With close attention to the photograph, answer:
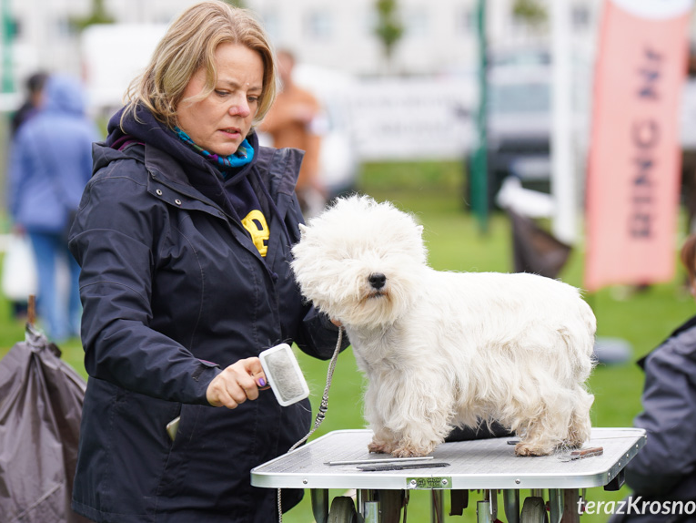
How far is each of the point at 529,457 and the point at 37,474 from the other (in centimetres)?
152

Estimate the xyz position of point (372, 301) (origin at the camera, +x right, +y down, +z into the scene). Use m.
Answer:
(0.06, 0.09, 4.79)

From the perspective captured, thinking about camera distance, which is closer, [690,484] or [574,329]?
[574,329]

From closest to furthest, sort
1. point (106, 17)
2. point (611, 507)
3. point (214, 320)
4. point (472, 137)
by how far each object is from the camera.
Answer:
point (214, 320), point (611, 507), point (472, 137), point (106, 17)

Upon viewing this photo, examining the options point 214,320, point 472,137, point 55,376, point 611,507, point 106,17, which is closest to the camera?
point 214,320

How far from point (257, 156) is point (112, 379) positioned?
112 cm

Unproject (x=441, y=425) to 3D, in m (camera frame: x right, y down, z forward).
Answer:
(0.24, 0.41, 5.06)

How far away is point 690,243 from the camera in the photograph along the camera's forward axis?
761 centimetres

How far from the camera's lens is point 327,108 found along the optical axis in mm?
37092

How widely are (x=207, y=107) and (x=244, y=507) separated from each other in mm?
1010

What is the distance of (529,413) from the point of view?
16.9 feet

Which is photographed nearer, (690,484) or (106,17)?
(690,484)

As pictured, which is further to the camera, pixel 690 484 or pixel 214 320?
pixel 690 484

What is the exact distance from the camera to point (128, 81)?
543cm

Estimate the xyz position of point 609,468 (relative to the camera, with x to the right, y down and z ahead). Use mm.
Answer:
(610, 484, 4668)

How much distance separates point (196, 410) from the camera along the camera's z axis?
16.1ft

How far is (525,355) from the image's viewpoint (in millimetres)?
5179

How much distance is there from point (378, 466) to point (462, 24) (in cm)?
7000

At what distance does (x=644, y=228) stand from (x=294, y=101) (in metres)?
7.41

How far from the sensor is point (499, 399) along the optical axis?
517 centimetres

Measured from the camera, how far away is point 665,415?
649 centimetres

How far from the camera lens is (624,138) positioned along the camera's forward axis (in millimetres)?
12503

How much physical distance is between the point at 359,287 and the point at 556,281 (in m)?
0.89
